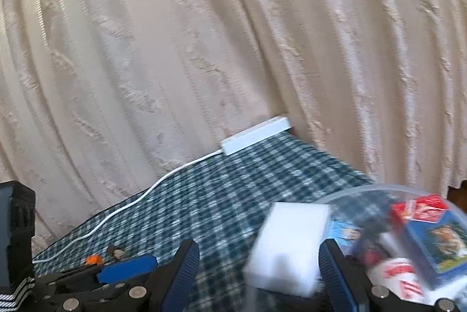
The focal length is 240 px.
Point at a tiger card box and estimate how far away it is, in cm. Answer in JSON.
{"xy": [440, 243], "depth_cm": 14.8}
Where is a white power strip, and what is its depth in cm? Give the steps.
Position in the image: (279, 124)
Opposite edges: (221, 149), (288, 120)
Size in the image = sqrt((288 - 221)^2 + (149 - 120)^2) = 73 px
Physical size: about 17.7 cm
Distance from the camera = focal length * physical size / size in the image = 240 * 17.7 / 73 = 58.2 cm
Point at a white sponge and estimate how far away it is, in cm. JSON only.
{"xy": [283, 256], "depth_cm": 19.6}
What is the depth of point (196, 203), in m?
0.449
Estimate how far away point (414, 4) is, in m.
0.480
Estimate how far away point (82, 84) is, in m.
0.423
